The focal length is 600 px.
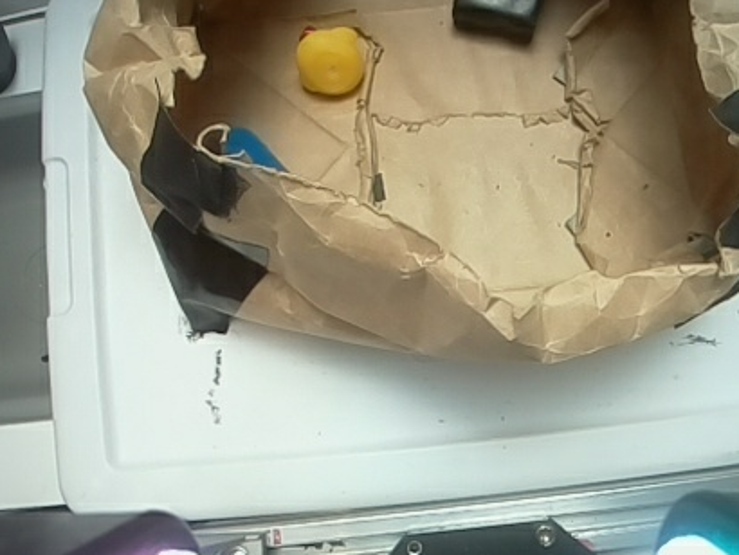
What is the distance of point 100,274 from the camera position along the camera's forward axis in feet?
1.027

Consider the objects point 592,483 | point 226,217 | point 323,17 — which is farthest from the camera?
point 323,17

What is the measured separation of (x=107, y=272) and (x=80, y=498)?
0.376 feet

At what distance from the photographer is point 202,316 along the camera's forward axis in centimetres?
30.3

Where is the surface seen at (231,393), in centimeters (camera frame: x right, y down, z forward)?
(-6.8, 5.7, 29.4)

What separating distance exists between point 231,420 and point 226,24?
204mm

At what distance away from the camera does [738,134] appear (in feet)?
0.626

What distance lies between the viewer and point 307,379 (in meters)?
0.292

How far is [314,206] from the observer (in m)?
0.190

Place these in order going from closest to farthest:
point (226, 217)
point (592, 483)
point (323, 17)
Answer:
1. point (226, 217)
2. point (592, 483)
3. point (323, 17)

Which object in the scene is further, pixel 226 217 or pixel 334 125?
pixel 334 125

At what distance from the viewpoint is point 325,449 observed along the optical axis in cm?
28.5

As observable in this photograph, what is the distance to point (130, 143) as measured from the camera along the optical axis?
0.209m

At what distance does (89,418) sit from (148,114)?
0.169 meters

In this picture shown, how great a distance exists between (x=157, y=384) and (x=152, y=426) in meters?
0.021

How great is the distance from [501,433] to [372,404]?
0.211 feet

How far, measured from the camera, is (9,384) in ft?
1.025

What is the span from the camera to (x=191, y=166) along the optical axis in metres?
0.199

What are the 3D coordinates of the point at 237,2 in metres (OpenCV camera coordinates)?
(-0.068, -0.142, 0.319)

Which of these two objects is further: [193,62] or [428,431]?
[428,431]

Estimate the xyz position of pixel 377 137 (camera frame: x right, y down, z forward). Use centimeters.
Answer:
(0.4, -7.1, 30.8)

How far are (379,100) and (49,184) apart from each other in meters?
0.180

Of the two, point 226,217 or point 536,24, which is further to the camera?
point 536,24
